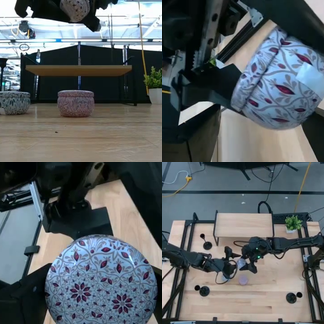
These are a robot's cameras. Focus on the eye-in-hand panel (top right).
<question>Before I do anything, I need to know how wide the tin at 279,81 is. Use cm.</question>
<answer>4.0</answer>
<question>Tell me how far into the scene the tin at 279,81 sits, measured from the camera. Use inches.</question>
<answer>2.6</answer>
